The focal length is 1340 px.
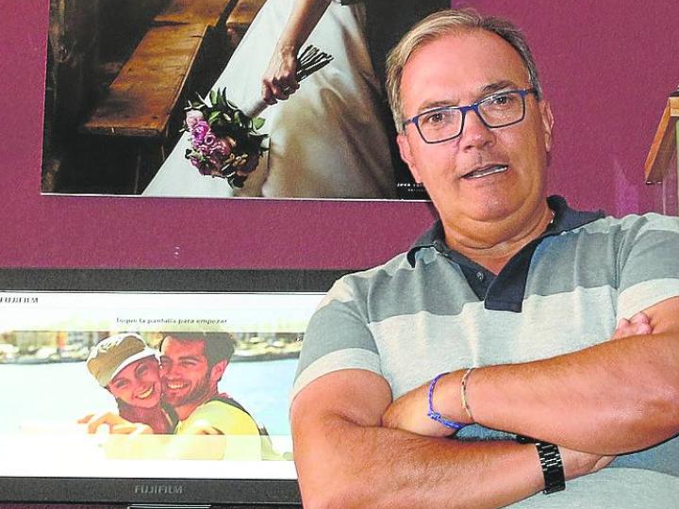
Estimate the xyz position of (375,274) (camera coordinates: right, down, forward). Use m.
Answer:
(0.05, 0.03, 1.72)

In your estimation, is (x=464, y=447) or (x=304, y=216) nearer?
(x=464, y=447)

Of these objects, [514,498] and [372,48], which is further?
[372,48]

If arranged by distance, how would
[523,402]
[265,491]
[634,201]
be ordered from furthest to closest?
[634,201]
[265,491]
[523,402]

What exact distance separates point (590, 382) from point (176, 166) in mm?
1217

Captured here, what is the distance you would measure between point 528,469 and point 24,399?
1.00 m

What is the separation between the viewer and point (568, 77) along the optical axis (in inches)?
99.1

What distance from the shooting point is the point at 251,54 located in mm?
2501

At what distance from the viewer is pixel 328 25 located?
2515 mm

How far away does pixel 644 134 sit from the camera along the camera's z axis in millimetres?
2494

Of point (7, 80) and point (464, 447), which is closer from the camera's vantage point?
point (464, 447)

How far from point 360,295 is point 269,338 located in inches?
20.5

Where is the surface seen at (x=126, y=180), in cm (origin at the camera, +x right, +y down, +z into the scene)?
(-39, -14, 244)

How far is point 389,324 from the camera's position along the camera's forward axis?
1632 millimetres

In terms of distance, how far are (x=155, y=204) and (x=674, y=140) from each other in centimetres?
92

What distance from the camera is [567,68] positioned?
252cm

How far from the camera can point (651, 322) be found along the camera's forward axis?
4.88 feet

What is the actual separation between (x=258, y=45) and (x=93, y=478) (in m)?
0.88

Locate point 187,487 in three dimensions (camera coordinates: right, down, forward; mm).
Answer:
(-237, 363, 2079)

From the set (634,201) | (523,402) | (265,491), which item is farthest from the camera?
(634,201)

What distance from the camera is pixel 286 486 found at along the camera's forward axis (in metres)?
2.09

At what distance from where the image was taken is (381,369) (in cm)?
161

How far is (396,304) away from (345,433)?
0.21m
